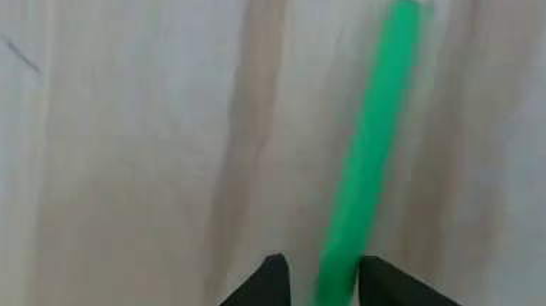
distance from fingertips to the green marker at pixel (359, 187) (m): 0.022
